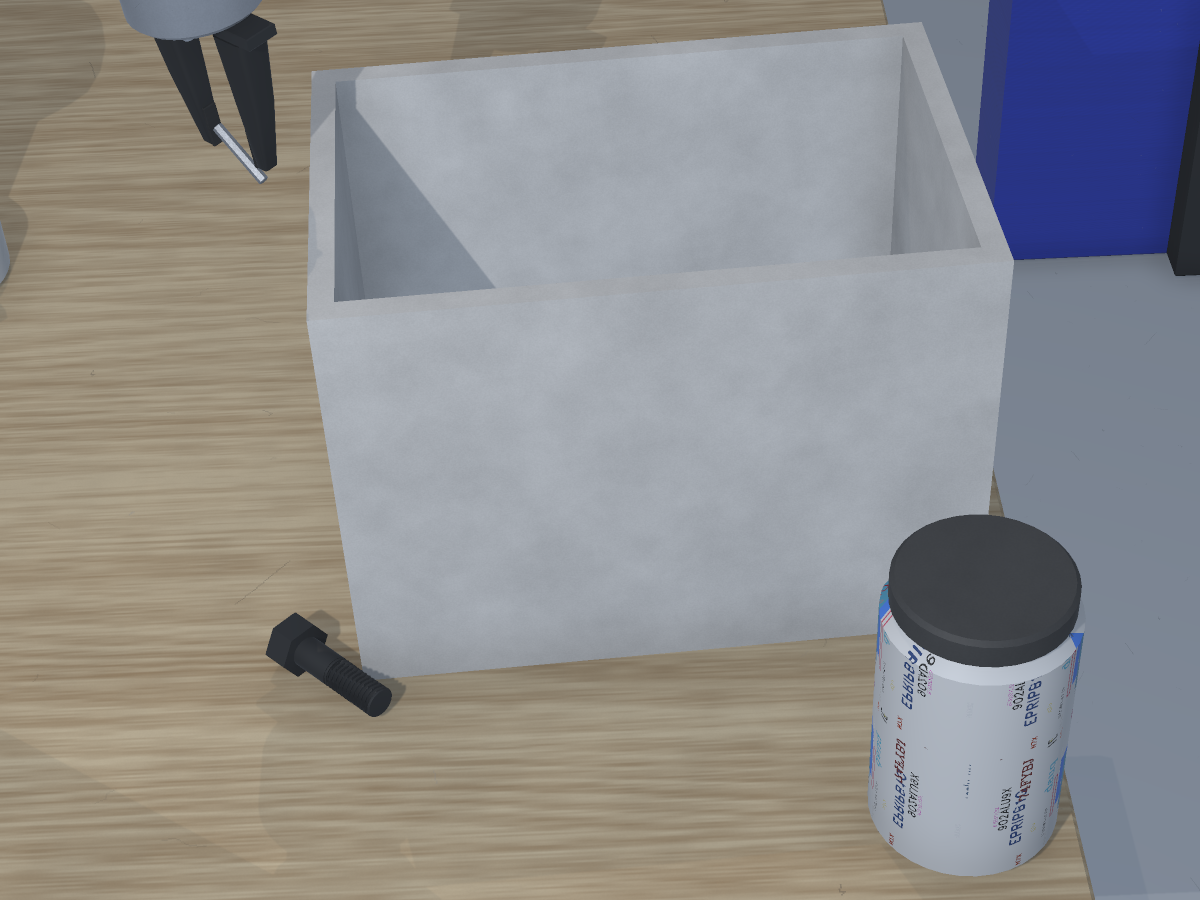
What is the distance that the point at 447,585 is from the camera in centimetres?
103.7

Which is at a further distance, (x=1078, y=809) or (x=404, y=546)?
(x=1078, y=809)

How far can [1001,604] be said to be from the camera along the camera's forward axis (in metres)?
0.89

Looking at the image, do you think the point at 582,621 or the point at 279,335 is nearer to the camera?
the point at 582,621

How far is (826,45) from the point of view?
3.550 ft

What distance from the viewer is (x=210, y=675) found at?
3.544 feet

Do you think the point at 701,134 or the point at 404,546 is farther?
the point at 701,134

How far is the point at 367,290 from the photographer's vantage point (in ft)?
3.79

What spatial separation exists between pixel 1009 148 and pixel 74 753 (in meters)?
1.75

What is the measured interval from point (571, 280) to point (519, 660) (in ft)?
0.69

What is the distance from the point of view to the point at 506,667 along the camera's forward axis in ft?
3.53

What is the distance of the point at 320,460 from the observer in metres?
1.20

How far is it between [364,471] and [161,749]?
0.18 m

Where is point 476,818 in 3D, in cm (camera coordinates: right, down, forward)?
(-5.6, 16.7, 100.6)

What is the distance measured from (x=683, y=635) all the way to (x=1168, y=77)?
163.5cm

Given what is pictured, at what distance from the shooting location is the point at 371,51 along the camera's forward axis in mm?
1517

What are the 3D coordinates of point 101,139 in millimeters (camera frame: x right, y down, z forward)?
(-325, -203, 1447)
